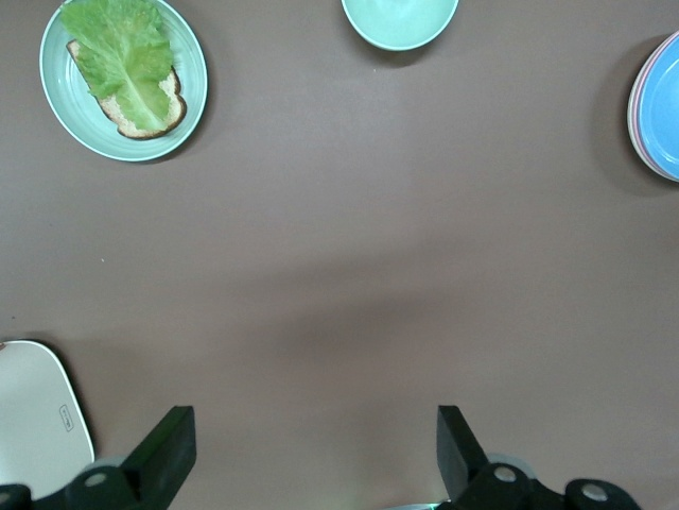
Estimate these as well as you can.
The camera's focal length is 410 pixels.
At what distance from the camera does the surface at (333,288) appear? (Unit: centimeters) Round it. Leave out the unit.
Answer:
58
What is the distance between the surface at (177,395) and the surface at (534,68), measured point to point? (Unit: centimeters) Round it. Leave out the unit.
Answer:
67
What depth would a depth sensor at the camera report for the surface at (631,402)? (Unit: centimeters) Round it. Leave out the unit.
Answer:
62
